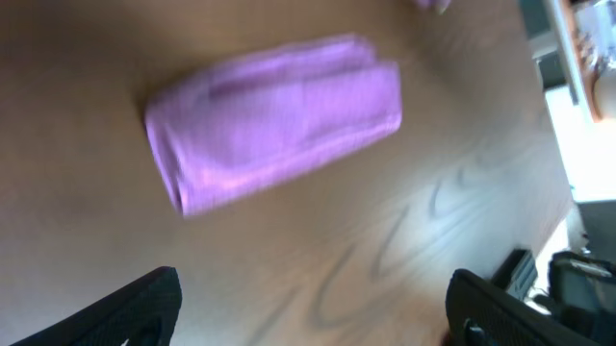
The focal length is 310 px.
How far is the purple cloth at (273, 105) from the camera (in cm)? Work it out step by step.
Real span ≈ 13.1 cm
Opposite edges: (254, 54), (299, 174)
Span in pixels = √((299 - 254)² + (174 - 54)²) = 128 px
Distance from the camera = focal length × real span / span in pixels = 310 × 13.1 / 128 = 31.7 cm
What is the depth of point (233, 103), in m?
0.274
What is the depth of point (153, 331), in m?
0.083
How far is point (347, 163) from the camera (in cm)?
37.1
